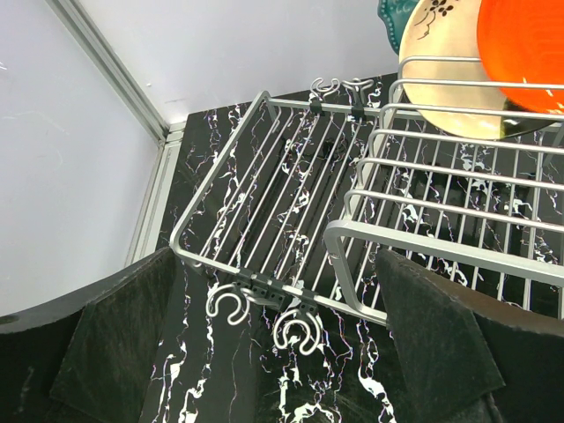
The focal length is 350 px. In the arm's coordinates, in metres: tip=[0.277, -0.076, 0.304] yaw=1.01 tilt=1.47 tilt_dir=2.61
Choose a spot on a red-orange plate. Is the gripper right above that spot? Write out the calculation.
Red-orange plate: pixel (520, 31)
Where the gripper would land: (345, 377)
Error right in the image ≈ 0.171 m
Error up in the image ≈ 0.188 m
Image right, in the arm's axes = (cos(yaw), sin(yaw)) = (cos(1.01), sin(1.01)) = (0.532, 0.847)
Image up, in the arm's axes = (-sin(yaw), cos(yaw)) = (-0.847, 0.532)
Move = error right * image right + error up * image up = 0.171 * (0.532, 0.847) + 0.188 * (-0.847, 0.532) = (-0.068, 0.245) m
New position = tip + move = (0.277, -0.076) + (-0.068, 0.245) = (0.209, 0.169) m
Length of the move = sqrt((-0.068)^2 + 0.245^2) = 0.254 m
Lined up (within 0.02 m)? 0.254 >= 0.02, so no
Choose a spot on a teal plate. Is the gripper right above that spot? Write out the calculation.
Teal plate: pixel (390, 13)
Where the gripper would land: (345, 377)
Error right in the image ≈ 0.088 m
Error up in the image ≈ 0.249 m
Image right, in the arm's axes = (cos(yaw), sin(yaw)) = (cos(1.01), sin(1.01)) = (0.532, 0.847)
Image up, in the arm's axes = (-sin(yaw), cos(yaw)) = (-0.847, 0.532)
Move = error right * image right + error up * image up = 0.088 * (0.532, 0.847) + 0.249 * (-0.847, 0.532) = (-0.164, 0.207) m
New position = tip + move = (0.277, -0.076) + (-0.164, 0.207) = (0.113, 0.131) m
Length of the move = sqrt((-0.164)^2 + 0.207^2) = 0.264 m
Lined up (within 0.02 m)? 0.264 >= 0.02, so no
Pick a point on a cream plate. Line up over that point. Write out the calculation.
Cream plate: pixel (441, 25)
Where the gripper would land: (345, 377)
Error right in the image ≈ 0.124 m
Error up in the image ≈ 0.220 m
Image right, in the arm's axes = (cos(yaw), sin(yaw)) = (cos(1.01), sin(1.01)) = (0.532, 0.847)
Image up, in the arm's axes = (-sin(yaw), cos(yaw)) = (-0.847, 0.532)
Move = error right * image right + error up * image up = 0.124 * (0.532, 0.847) + 0.220 * (-0.847, 0.532) = (-0.120, 0.222) m
New position = tip + move = (0.277, -0.076) + (-0.120, 0.222) = (0.157, 0.146) m
Length of the move = sqrt((-0.120)^2 + 0.222^2) = 0.252 m
Lined up before moving (within 0.02 m)? 0.252 >= 0.02, so no
